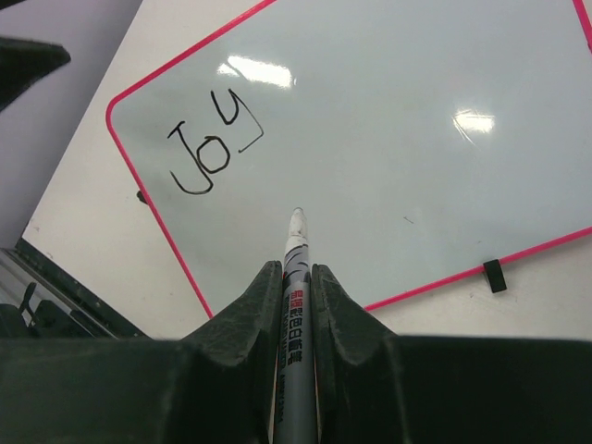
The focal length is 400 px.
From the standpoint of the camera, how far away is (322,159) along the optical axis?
1.218ft

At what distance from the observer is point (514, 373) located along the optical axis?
0.031 m

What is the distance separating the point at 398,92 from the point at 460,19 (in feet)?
0.235

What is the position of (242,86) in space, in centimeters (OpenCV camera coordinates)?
(-4.9, -12.5, 37.1)

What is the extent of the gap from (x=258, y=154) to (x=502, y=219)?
0.229 metres

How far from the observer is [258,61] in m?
0.361

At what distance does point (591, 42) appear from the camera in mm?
299

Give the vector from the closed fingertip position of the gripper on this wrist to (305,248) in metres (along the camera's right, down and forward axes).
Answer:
(0.004, -0.008, 0.002)

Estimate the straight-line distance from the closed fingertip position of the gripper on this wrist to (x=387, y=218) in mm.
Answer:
238

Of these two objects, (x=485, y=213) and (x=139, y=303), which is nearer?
(x=485, y=213)

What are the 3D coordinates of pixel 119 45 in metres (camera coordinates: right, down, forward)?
(-0.342, -0.343, 0.781)

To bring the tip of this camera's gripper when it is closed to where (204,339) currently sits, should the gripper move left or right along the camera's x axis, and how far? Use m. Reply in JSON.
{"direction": "left", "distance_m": 0.018}

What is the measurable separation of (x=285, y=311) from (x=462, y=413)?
3.51 inches

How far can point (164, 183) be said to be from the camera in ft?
1.362

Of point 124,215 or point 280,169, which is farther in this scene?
point 124,215

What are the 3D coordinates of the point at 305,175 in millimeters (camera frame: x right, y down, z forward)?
(9, -44, 378)

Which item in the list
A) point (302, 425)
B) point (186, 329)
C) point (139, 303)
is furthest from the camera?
point (139, 303)

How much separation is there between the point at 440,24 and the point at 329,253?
22.1 cm

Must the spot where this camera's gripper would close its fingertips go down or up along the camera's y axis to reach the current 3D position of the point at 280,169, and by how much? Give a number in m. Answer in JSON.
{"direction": "up", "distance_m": 0.068}

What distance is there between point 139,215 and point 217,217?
243mm

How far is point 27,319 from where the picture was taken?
629 mm

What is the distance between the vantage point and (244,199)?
1.310ft

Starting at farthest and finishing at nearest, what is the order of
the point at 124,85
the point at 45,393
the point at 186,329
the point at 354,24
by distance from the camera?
the point at 124,85 → the point at 186,329 → the point at 354,24 → the point at 45,393

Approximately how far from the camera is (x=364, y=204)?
14.67 inches

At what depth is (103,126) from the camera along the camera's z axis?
68.9 centimetres

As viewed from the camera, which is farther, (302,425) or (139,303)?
(139,303)

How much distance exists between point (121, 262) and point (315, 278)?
21.31 inches
